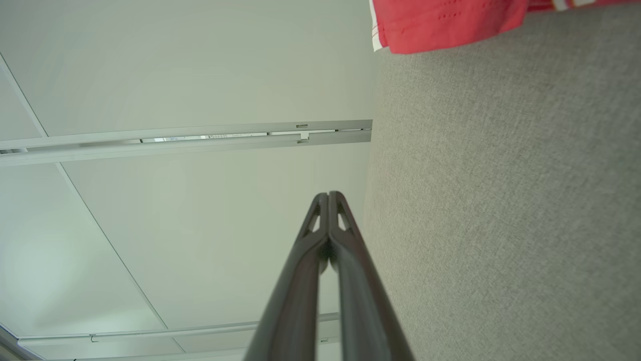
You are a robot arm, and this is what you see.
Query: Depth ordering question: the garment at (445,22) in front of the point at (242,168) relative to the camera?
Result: yes
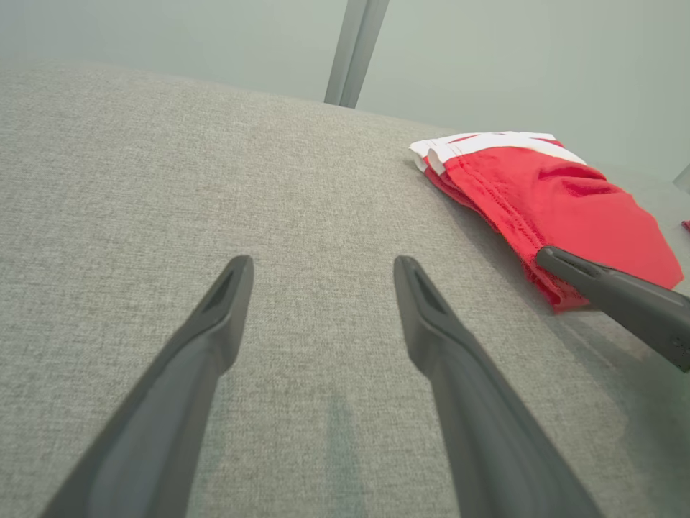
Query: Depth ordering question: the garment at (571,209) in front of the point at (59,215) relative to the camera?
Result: no
